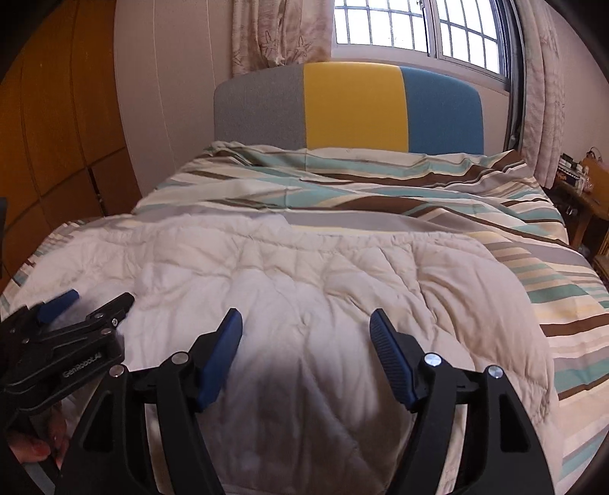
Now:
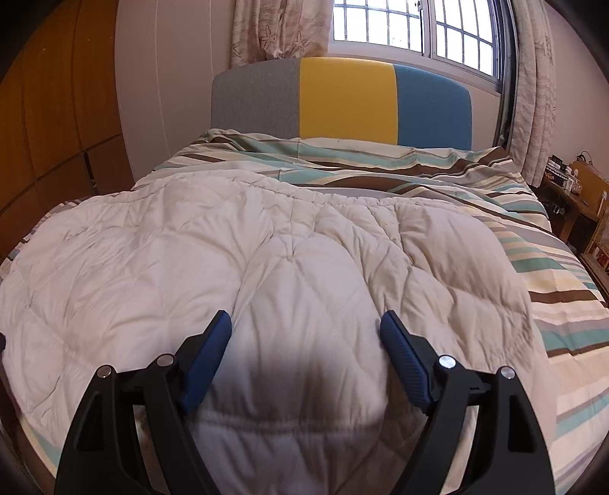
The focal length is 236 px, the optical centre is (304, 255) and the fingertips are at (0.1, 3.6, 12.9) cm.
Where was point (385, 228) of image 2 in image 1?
[402, 276]
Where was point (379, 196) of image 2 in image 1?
[394, 230]
